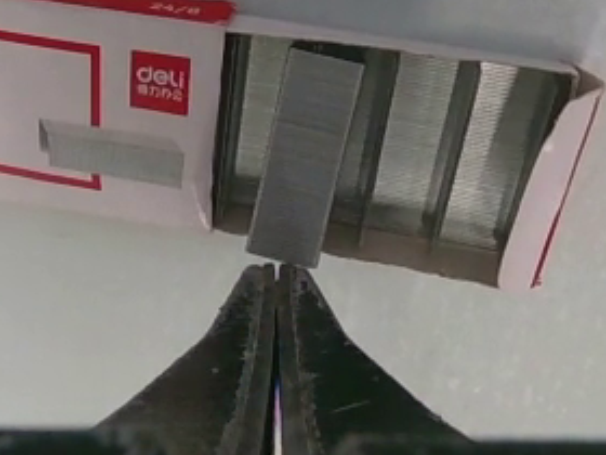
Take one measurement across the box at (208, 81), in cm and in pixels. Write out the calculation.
Real size ≈ 4.1 cm
Opposite edges: (183, 229), (223, 0)
Size in the image = sqrt((223 - 183)^2 + (229 - 0)^2) = 232 px
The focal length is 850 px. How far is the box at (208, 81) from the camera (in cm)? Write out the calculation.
Distance from the camera = focal length * real size / size in the image = 850 * 4.1 / 232 = 15.0 cm
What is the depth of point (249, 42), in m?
0.14
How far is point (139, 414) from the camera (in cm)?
8.2
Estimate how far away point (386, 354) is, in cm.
17.1
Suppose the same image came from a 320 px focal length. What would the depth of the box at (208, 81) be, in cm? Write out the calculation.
Distance from the camera = focal length * real size / size in the image = 320 * 4.1 / 232 = 5.7 cm
